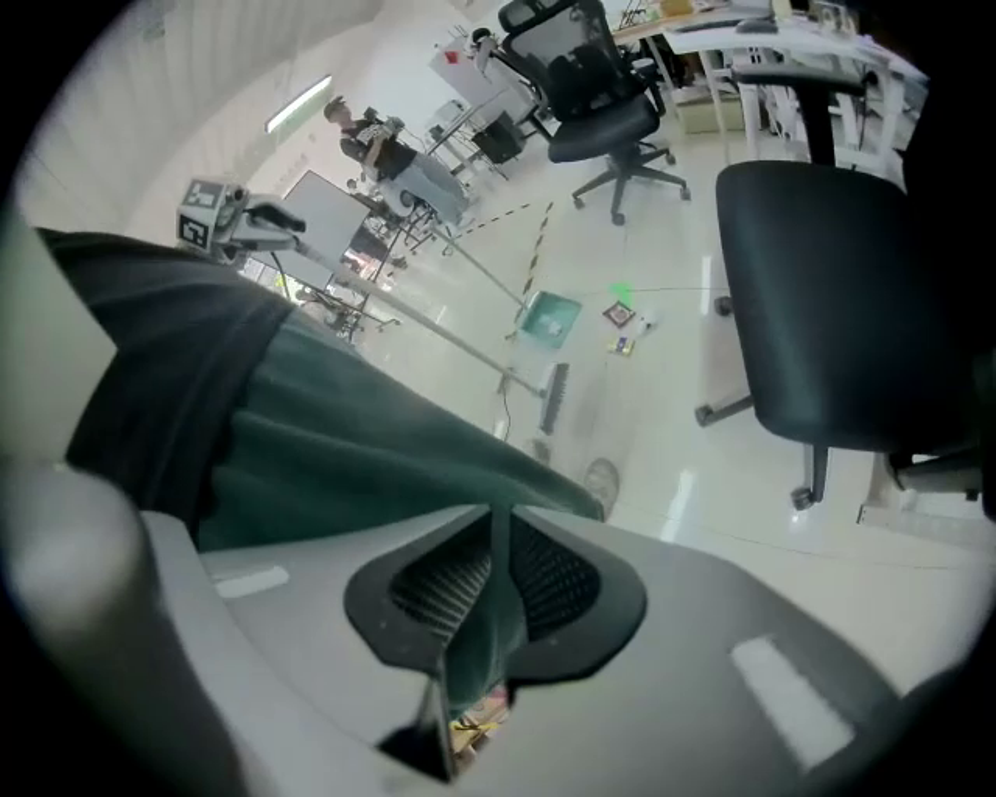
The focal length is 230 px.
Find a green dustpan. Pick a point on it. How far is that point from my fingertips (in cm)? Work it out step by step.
Where the fingertips would meet: pixel (487, 502), depth: about 10.7 cm
Green dustpan: pixel (550, 319), depth: about 108.3 cm
Forward = object depth - fingertip depth = 108.3 - 10.7 = 97.6 cm
Right of the fingertips: about 23.8 cm
Down from the fingertips: about -40.0 cm
Distance = sqrt(forward^2 + right^2 + down^2) = sqrt(97.6^2 + 23.8^2 + (-40.0)^2) = 108.1 cm
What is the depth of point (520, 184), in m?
1.736
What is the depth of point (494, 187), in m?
2.086
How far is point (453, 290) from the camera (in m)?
1.825
